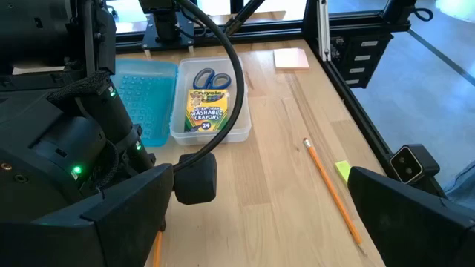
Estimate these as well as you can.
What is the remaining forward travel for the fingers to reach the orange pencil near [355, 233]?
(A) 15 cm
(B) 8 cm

A

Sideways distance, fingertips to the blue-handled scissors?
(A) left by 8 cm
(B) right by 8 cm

A

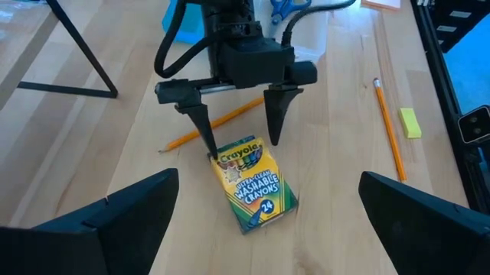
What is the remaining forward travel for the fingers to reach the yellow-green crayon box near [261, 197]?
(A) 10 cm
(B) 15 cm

B

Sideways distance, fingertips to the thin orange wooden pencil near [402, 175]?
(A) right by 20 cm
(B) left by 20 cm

A

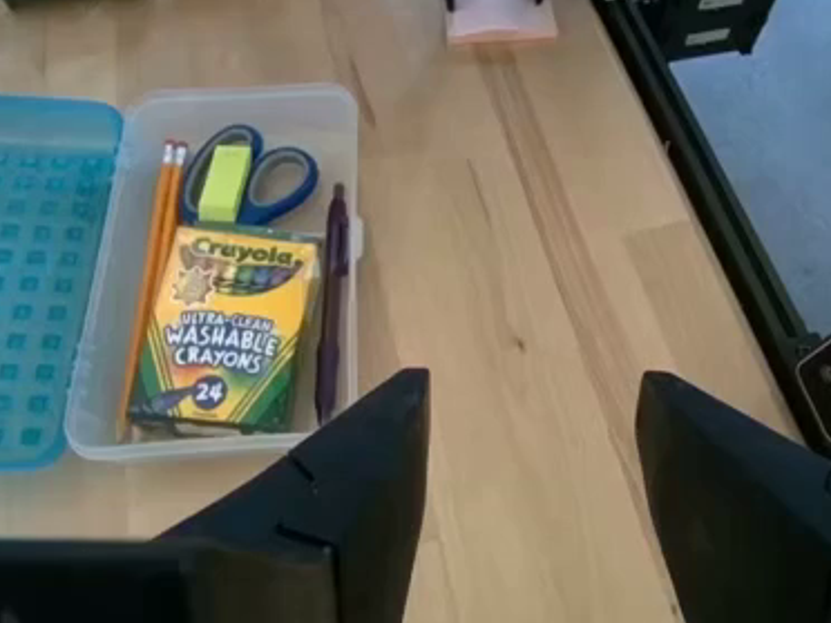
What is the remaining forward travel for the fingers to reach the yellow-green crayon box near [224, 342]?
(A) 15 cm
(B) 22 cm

B

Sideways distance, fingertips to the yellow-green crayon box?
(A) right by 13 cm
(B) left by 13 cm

B

